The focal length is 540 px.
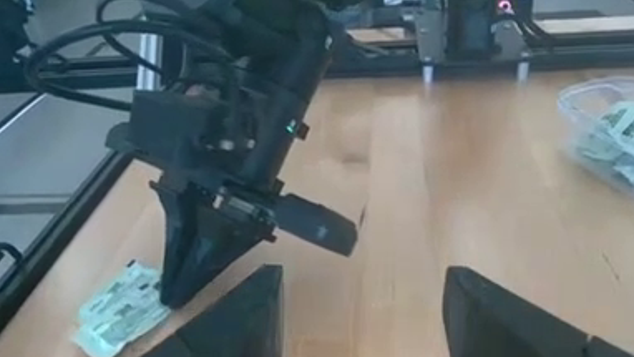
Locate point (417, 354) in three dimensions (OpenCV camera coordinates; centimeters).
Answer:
(5.7, 10.0, 30.3)

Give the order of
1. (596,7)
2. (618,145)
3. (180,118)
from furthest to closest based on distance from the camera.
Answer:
(596,7) > (618,145) > (180,118)

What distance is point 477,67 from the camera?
2.086 ft

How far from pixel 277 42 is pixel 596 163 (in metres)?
0.287

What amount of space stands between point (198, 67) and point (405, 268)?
7.35 inches

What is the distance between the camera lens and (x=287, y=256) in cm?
38.8

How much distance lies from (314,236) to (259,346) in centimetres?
23.0

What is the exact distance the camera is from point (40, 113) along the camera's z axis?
2974 mm

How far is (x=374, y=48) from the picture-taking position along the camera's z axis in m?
0.679

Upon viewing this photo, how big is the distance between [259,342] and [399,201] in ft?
1.195

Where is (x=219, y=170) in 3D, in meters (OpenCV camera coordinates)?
(-0.055, -0.005, 0.307)

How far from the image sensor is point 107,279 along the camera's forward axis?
1.258 ft

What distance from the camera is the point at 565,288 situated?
337mm

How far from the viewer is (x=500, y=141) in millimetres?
503

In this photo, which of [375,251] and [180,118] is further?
[375,251]

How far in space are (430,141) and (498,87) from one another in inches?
6.03

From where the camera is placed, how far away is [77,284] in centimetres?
38.1

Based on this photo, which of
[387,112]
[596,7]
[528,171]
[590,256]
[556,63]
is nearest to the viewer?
[590,256]

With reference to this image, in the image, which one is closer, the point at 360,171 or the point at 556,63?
the point at 360,171

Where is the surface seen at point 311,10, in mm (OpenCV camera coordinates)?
(-3, -100, 328)

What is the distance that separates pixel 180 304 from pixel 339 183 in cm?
17.8

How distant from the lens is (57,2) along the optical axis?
4.660 m

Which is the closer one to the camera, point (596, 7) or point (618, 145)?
point (618, 145)
